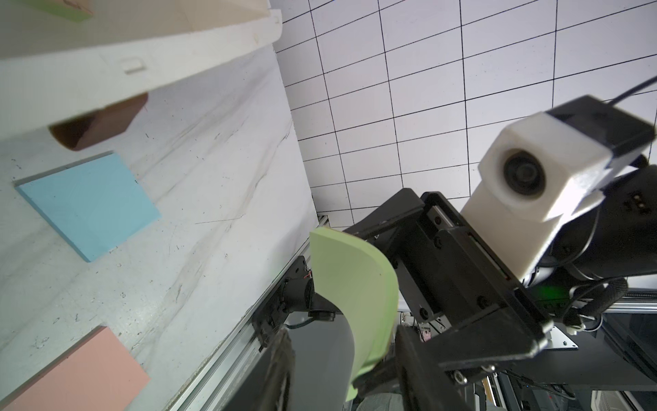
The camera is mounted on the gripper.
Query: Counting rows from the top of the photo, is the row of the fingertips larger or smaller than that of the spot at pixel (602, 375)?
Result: The row number is smaller for the fingertips.
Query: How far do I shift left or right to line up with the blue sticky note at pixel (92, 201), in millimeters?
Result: To line the gripper up with the blue sticky note at pixel (92, 201), it needs to move 243 millimeters left.
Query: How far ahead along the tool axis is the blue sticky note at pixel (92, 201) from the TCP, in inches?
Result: Along where the gripper points, the separation between its tips and the blue sticky note at pixel (92, 201) is 5.6 inches.
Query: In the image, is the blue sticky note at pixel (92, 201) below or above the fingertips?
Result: In the image, the blue sticky note at pixel (92, 201) is above the fingertips.
